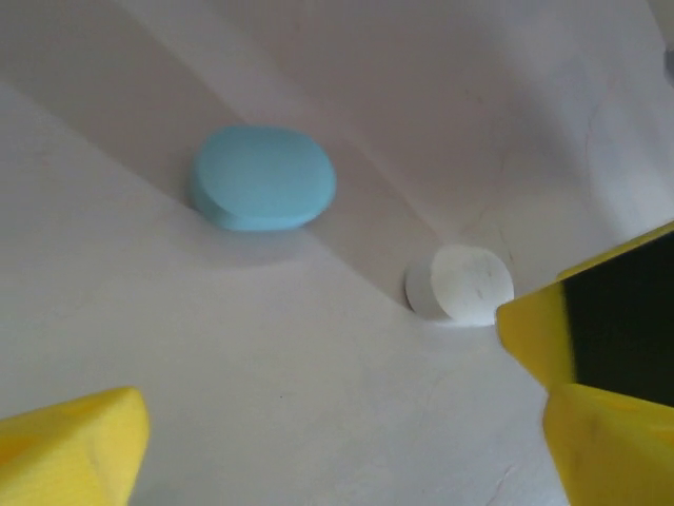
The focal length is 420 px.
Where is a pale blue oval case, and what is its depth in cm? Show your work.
Position in the image: (260, 178)
Edge pixels: (192, 178), (335, 178)
Apparent size = 335 - 192 = 143 px
Real size ~ 6.0 cm
Distance from the camera = focal length * real size / apparent size = 420 * 6.0 / 143 = 17.6 cm
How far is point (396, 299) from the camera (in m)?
0.212
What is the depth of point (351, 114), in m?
0.229
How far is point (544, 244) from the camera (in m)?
0.288
